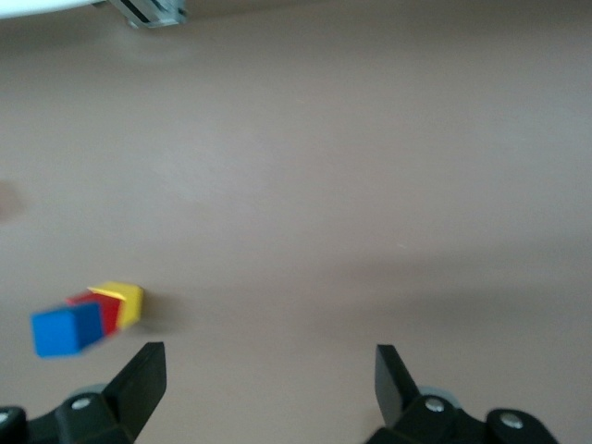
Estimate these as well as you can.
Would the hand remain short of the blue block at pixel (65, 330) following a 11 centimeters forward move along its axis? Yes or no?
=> Yes.
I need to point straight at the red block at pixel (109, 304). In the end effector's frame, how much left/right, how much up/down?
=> Left: 23.2 centimeters, down: 8.0 centimeters.
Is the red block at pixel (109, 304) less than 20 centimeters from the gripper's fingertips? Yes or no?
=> No.
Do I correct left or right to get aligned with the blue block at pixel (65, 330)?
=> left
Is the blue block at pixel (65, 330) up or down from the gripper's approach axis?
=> Down.
